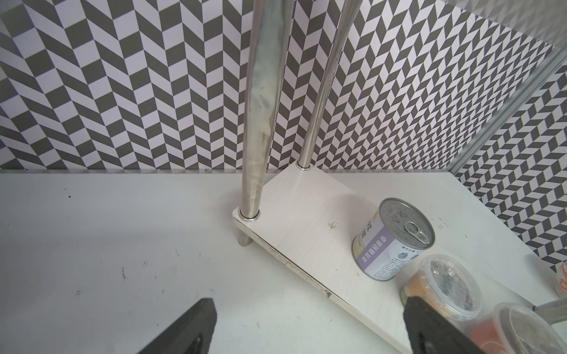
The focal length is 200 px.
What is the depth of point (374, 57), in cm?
37.9
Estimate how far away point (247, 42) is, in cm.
29.8
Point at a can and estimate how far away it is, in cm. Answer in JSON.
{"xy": [396, 236], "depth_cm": 23.9}
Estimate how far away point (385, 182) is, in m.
0.570
